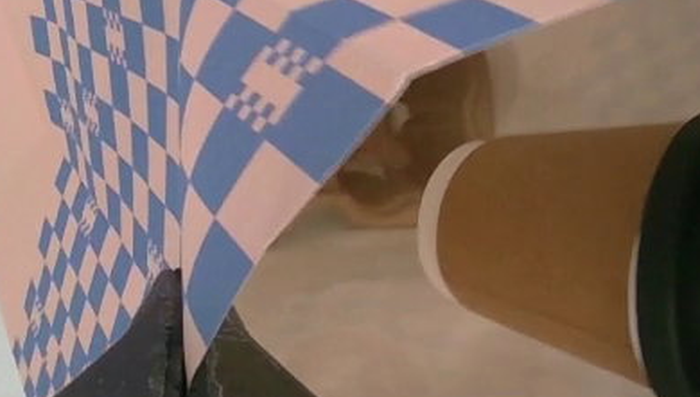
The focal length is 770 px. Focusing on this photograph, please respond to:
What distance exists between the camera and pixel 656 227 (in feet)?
0.680

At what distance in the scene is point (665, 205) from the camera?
0.208m

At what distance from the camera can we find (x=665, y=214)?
207 millimetres

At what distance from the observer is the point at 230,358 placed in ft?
0.321

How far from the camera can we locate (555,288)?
0.234m

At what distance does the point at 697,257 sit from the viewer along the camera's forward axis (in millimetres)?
207

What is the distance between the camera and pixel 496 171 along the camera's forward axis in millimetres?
264

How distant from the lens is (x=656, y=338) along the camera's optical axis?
0.684ft

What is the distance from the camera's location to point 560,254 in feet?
0.755

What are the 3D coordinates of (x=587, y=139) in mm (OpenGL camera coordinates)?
(68, 18, -246)
